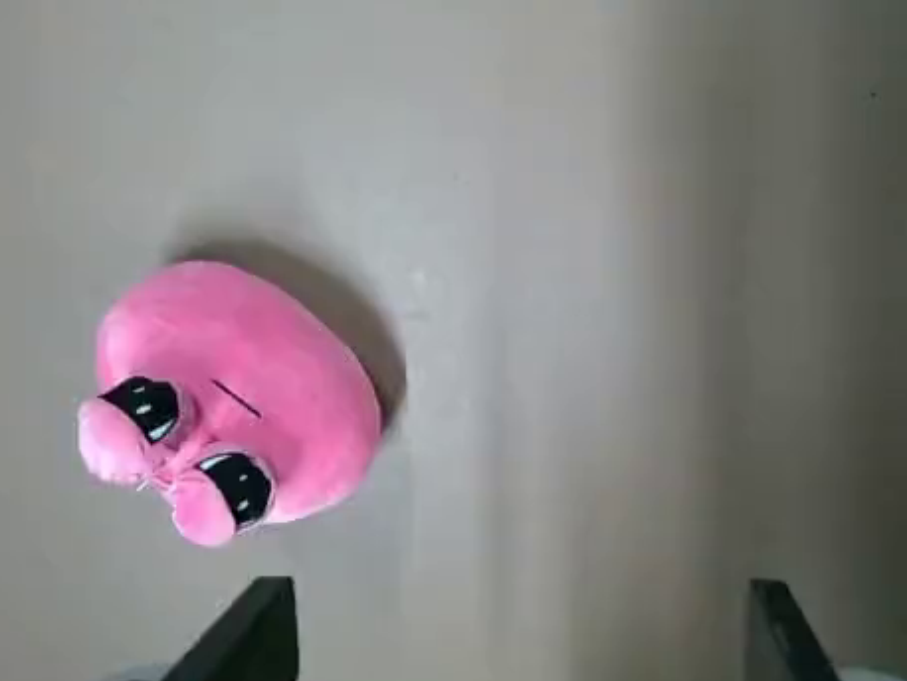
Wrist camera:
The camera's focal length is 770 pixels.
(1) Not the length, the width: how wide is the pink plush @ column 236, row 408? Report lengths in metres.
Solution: 0.192 m
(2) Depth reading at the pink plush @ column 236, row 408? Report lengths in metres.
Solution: 0.452 m
